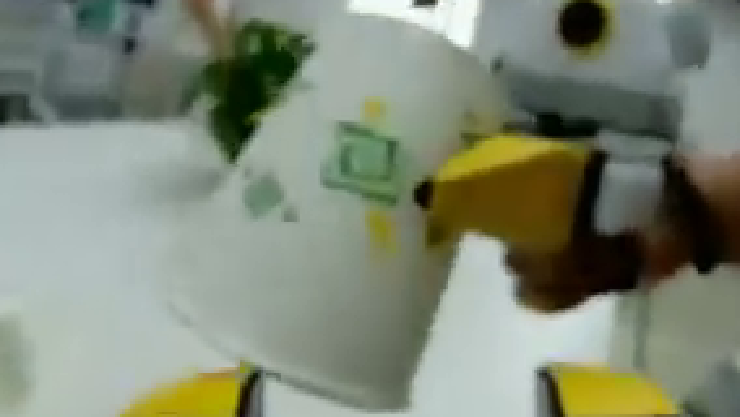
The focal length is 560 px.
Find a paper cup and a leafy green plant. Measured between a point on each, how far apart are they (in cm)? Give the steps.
Paper cup: pixel (313, 267), depth ≈ 10.8 cm
Leafy green plant: pixel (238, 84), depth ≈ 84.6 cm
Offset across the image ≈ 23.4 cm
Depth offset = 84.6 - 10.8 = 73.8 cm
Distance = sqrt(offset across the image^2 + depth offset^2) = sqrt(23.4^2 + 73.8^2) = 77.4 cm
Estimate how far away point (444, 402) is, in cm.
48.5
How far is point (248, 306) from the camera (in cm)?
10.6
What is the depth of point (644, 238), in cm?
22.1
